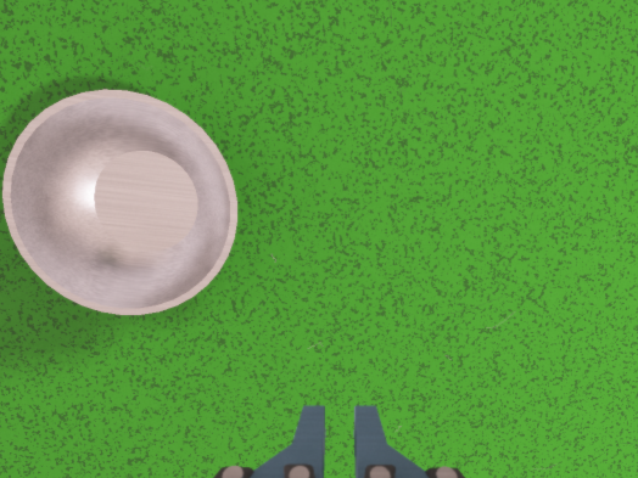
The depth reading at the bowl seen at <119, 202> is 209 millimetres.
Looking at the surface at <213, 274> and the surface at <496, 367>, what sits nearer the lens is the surface at <213, 274>.
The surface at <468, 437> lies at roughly 244 millimetres from the camera.
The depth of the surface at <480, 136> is 214 millimetres.
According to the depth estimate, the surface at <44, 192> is 193 millimetres from the camera.
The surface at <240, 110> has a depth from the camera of 208 millimetres.
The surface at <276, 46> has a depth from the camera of 204 millimetres.
